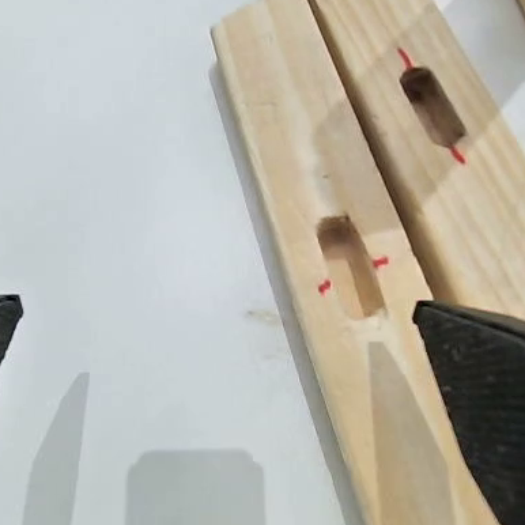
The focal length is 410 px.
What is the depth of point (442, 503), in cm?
10.8
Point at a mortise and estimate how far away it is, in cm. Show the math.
Pixel: (348, 265)
Edge pixels: (333, 218), (363, 317)
Size in the image = sqrt((363 - 333)**2 + (317 - 218)**2) = 103 px
Actual size ~ 3.4 cm
Distance from the camera = focal length * actual size / size in the image = 410 * 3.4 / 103 = 13.5 cm
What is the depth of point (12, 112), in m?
0.197
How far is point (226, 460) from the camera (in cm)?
13.9
